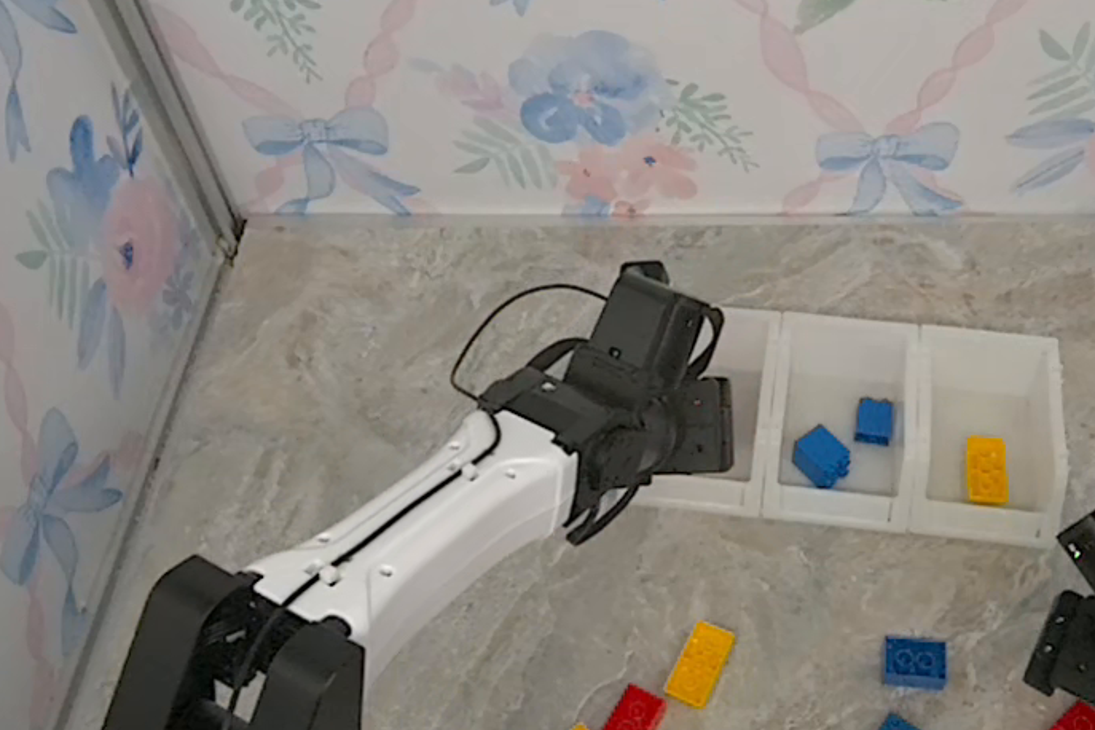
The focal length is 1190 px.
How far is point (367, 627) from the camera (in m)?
0.485
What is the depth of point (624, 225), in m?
1.249
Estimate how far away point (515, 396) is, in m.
0.648
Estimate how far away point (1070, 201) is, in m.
1.254
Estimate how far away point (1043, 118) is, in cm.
117.5
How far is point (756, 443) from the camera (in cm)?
97.5
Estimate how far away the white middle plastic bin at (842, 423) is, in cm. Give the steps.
Physical size: about 18.7 cm
Opposite edges: (834, 528), (850, 318)
Size in pixels = sqrt((850 - 834)^2 + (528 - 318)^2) = 211 px
Distance = focal length * physical size / size in pixels = 1190 * 18.7 / 211 = 105.5 cm
